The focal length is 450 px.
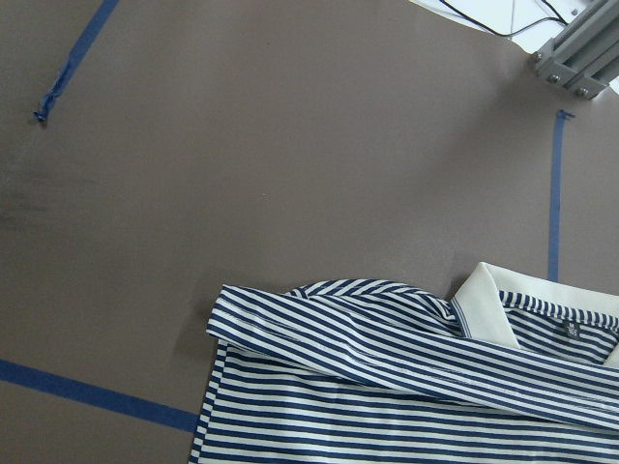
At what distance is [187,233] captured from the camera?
29.6cm

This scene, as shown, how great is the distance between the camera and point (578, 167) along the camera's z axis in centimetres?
41.5

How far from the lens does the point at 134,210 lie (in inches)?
11.51

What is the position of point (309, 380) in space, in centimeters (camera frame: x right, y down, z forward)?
(0.0, 9.1, 28.0)

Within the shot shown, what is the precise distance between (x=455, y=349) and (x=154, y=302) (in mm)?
200

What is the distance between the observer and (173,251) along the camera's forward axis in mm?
290

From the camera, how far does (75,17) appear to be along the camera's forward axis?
33.0 centimetres

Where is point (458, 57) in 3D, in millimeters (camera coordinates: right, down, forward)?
(140, -166, 421)

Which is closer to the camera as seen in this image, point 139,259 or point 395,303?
point 139,259

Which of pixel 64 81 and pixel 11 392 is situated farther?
pixel 64 81

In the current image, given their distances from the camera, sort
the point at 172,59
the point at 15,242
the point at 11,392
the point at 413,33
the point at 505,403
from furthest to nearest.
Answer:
the point at 413,33, the point at 172,59, the point at 505,403, the point at 15,242, the point at 11,392

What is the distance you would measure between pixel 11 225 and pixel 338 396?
0.739ft

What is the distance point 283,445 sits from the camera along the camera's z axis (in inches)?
10.44

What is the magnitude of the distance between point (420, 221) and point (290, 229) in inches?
4.09

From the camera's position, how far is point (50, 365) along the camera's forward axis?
0.249m

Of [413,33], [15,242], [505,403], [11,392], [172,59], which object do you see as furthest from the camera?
[413,33]

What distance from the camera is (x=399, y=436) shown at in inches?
11.21

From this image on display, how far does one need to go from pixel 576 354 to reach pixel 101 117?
0.391 m

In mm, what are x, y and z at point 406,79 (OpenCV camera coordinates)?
(85, -136, 395)

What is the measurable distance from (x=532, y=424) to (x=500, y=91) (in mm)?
289

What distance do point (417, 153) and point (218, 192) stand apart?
6.57 inches

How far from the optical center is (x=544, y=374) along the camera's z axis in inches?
12.51

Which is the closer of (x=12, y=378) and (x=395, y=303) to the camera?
(x=12, y=378)
